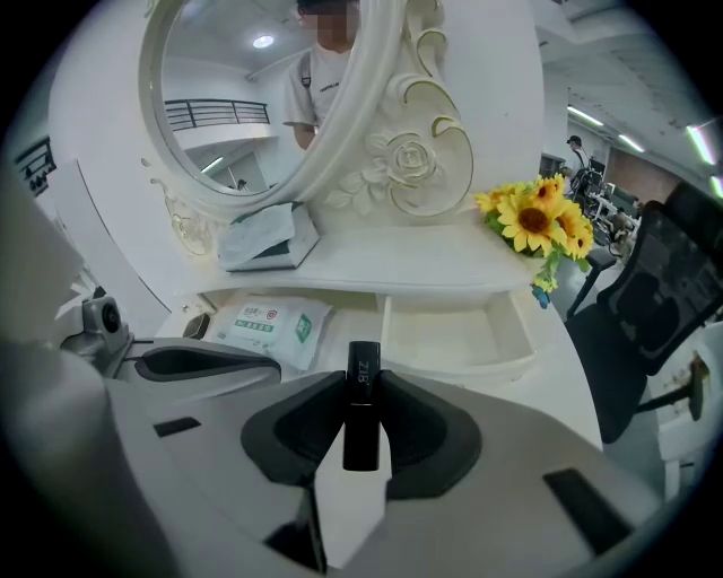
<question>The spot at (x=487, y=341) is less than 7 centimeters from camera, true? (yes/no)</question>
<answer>no</answer>
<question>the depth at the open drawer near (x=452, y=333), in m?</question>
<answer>Roughly 0.193 meters from the viewpoint.</answer>
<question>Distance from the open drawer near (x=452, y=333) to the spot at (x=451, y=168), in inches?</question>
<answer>Somewhere around 8.3 inches.</answer>
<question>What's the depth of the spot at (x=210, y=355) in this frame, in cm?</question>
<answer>It's roughly 9.3 centimeters from the lens.</answer>
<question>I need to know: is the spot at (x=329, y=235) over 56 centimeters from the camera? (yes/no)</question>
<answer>no</answer>
